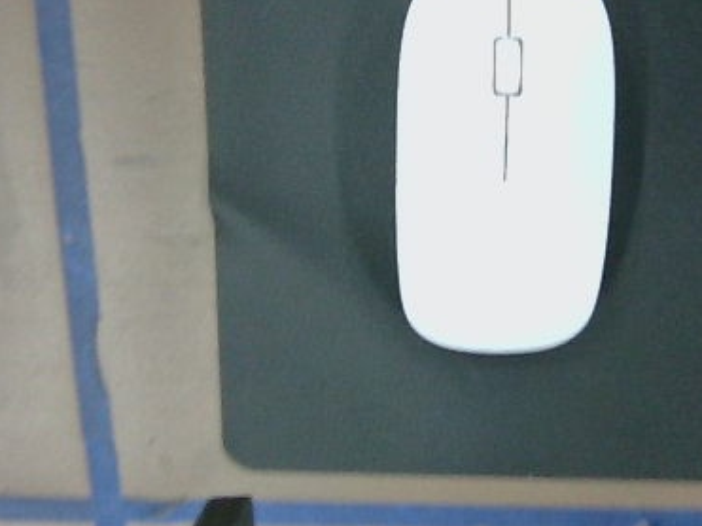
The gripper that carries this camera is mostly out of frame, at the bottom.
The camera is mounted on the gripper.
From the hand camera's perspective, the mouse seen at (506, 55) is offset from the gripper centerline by 8.5 centimeters up.
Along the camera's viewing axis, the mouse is 22.8 centimeters out.
